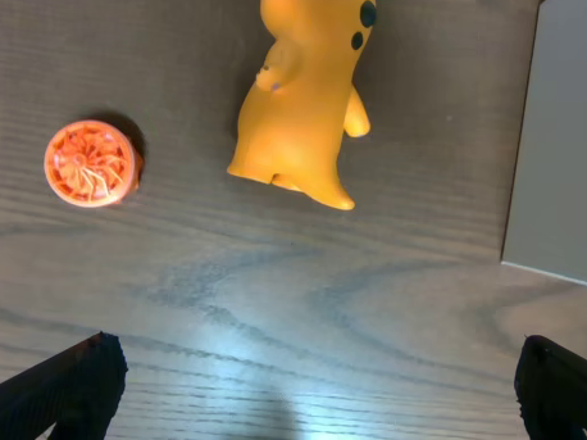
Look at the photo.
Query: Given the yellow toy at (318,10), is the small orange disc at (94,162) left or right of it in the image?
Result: left
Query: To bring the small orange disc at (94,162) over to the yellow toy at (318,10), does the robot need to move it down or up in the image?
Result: up
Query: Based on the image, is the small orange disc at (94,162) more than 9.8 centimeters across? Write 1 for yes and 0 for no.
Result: 0
